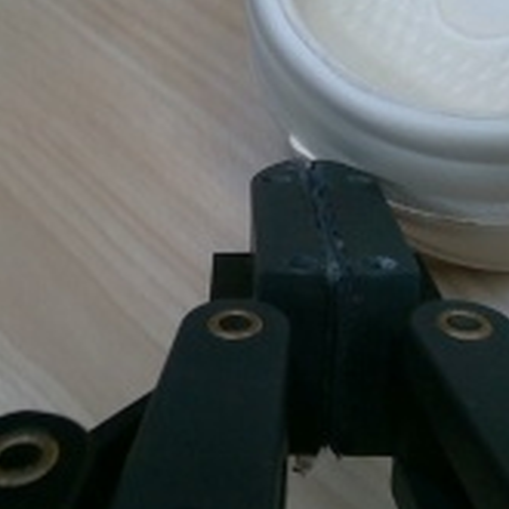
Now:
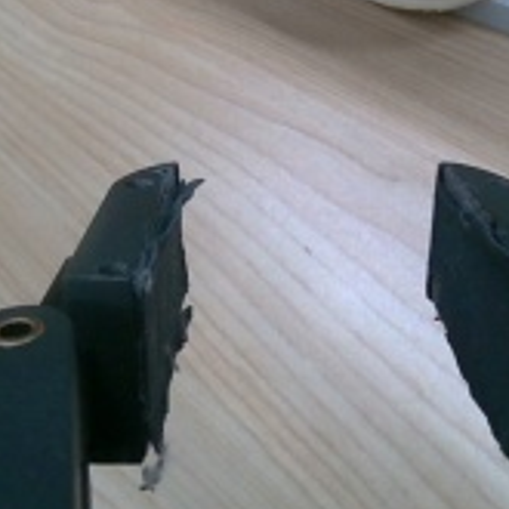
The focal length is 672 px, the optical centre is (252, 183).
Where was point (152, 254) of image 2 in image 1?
on the gripper
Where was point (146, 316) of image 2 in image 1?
on the gripper
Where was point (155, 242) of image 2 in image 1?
on the gripper
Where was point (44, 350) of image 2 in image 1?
on the gripper
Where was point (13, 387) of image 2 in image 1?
on the gripper
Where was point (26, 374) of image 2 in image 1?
on the gripper
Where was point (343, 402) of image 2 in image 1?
out of view
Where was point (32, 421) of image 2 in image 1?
on the gripper
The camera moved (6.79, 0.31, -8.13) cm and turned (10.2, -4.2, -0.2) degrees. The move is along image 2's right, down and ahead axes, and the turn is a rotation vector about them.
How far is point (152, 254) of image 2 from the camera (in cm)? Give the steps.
Same point in image 1: it moves with the camera, so can't triangulate
Estimated depth ≈ 8.0 cm
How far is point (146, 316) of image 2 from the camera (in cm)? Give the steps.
Same point in image 1: it moves with the camera, so can't triangulate
Estimated depth ≈ 7.5 cm
